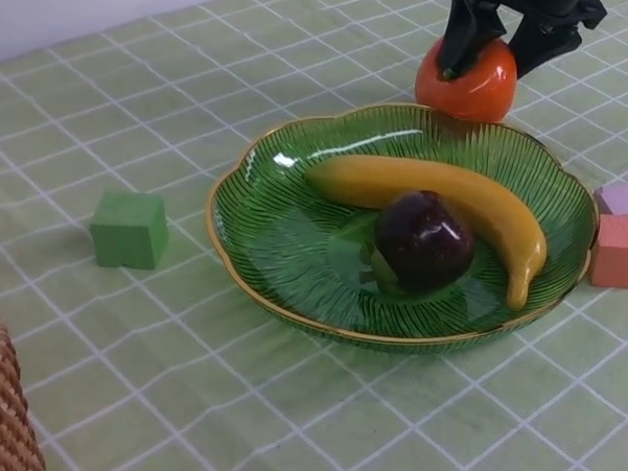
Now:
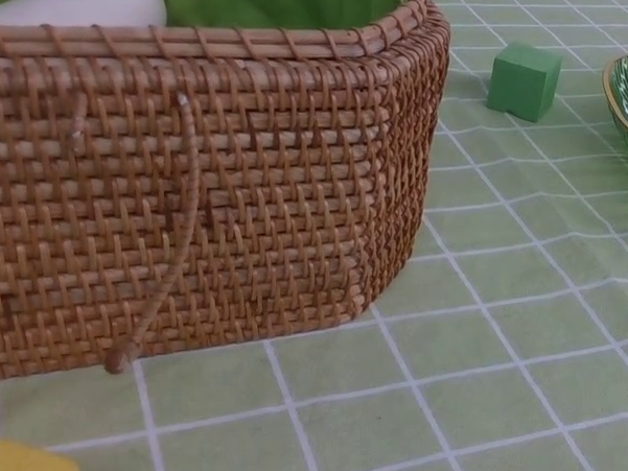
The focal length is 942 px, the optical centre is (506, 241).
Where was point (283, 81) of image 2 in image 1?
out of view
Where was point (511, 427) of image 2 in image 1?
out of view
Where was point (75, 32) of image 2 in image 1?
out of view
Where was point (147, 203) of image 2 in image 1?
out of view
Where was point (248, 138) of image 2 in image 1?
out of view
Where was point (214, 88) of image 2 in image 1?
out of view
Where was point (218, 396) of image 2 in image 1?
out of view
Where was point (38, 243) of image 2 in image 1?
out of view
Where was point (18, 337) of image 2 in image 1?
out of view
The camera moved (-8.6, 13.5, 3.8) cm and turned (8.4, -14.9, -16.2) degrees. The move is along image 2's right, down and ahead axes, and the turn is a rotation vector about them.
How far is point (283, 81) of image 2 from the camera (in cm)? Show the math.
In image 1: out of view, so can't triangulate
Depth ≈ 31.4 cm
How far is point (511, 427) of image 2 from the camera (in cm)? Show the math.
In image 1: out of view, so can't triangulate
Depth ≈ 36.1 cm
